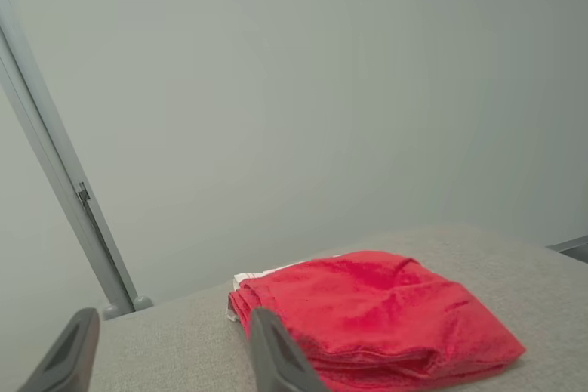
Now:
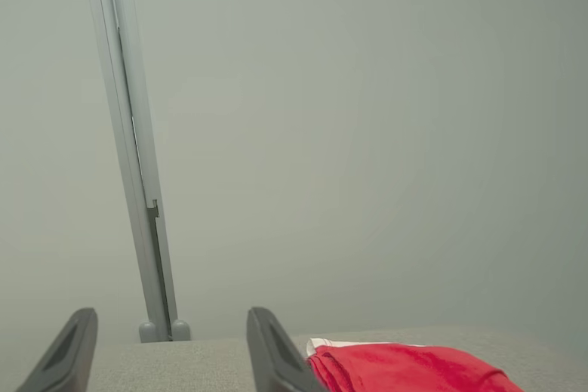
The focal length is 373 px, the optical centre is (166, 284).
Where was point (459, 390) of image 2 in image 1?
[371, 286]
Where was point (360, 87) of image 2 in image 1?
[251, 20]
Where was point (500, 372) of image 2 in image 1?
[411, 261]
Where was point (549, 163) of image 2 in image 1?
[452, 53]
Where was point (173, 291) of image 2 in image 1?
[125, 269]
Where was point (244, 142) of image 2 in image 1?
[152, 103]
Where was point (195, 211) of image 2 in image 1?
[125, 185]
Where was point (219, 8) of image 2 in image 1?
out of view
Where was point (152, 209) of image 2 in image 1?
[82, 193]
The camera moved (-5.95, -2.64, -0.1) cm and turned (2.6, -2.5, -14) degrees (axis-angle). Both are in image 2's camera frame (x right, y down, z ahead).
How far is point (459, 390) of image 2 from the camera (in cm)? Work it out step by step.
In image 1: (371, 286)
Lens distortion: too large to triangulate
Estimated depth ≈ 28.6 cm
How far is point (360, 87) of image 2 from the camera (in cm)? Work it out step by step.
In image 1: (251, 20)
Lens distortion: small
Corrected for the turn = (251, 20) rotated by (-2.6, 2.5, 14) degrees = (324, 70)
Disparity in x = 324 − 360 = -36 px
Pixels from centre = 324 − 166 = 158 px
Depth = (focal length × move right − pixels from centre × move ahead) ÷ disparity = (373 × (-5.95) − 158 × (-0.1)) ÷ (-36) = (-2219.35 − (-15.8)) ÷ (-36) = -2203.55 ÷ (-36) = 61.2 cm
